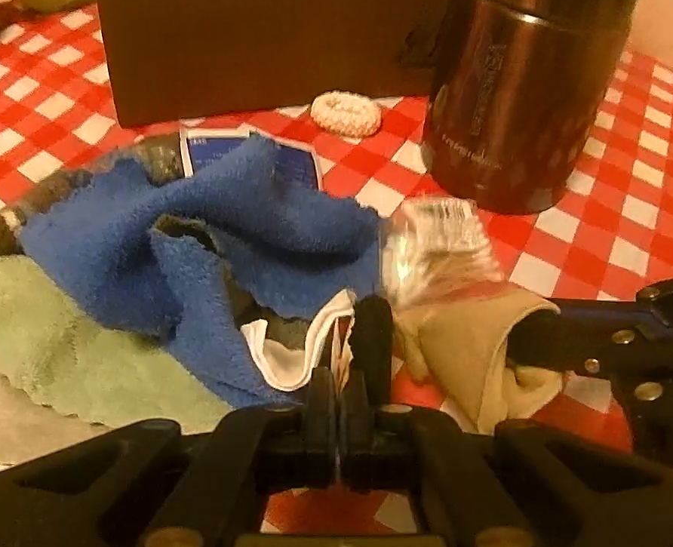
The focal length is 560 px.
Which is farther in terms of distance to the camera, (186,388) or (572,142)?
(572,142)

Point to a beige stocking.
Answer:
(469,355)

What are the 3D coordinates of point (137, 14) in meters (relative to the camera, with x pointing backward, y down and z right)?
(-0.321, -0.166, -0.129)

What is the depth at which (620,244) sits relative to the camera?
0.351 metres

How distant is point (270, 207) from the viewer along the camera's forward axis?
0.825 feet

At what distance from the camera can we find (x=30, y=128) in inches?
15.32

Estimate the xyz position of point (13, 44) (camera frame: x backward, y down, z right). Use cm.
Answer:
(-46.7, -22.6, -32.8)

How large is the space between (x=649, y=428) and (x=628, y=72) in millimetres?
529

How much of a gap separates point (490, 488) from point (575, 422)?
0.225m

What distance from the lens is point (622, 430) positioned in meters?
0.263

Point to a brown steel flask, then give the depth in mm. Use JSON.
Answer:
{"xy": [530, 53], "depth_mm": 274}

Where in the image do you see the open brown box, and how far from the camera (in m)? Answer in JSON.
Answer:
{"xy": [281, 16], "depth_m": 0.352}

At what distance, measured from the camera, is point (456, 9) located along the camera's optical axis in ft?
0.974

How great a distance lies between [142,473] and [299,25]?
1.144 feet

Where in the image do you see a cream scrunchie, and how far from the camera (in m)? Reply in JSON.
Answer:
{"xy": [345, 118], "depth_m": 0.392}

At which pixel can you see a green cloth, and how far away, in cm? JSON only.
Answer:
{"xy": [54, 340], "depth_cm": 24.4}

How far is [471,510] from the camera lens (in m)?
0.068

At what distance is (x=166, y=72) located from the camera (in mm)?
362

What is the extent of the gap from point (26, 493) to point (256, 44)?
354 millimetres

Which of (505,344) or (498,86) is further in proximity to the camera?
(498,86)

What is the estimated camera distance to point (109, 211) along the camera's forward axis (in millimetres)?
227

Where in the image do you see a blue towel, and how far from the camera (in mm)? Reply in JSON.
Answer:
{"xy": [220, 235], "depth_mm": 241}

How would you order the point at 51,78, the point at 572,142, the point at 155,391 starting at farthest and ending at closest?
1. the point at 51,78
2. the point at 572,142
3. the point at 155,391
